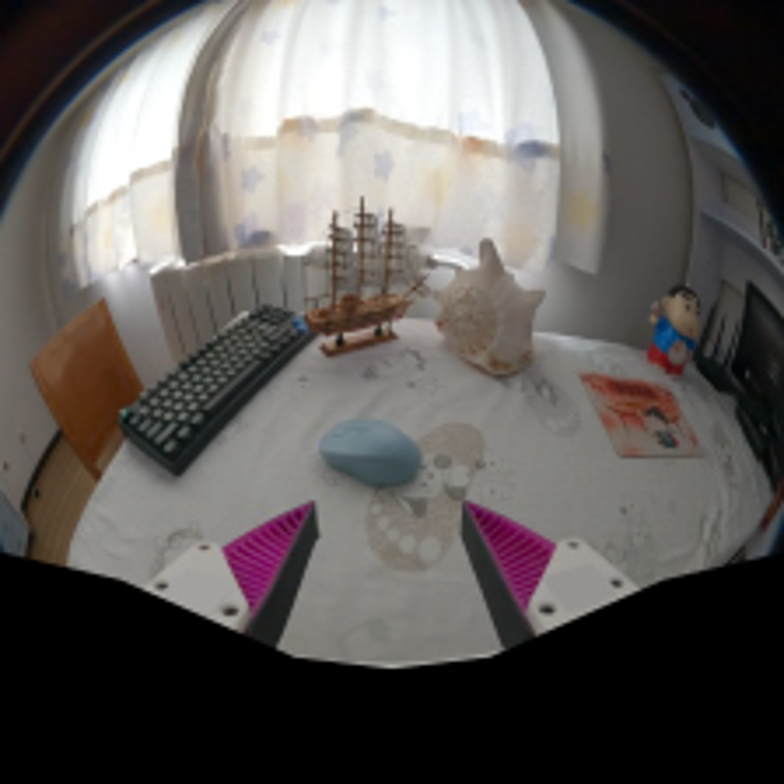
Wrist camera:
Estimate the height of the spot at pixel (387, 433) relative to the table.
roughly 3.3cm
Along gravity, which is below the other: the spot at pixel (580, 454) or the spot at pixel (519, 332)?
the spot at pixel (580, 454)
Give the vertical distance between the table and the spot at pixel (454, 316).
roughly 6.0cm
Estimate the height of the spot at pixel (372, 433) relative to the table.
roughly 3.3cm
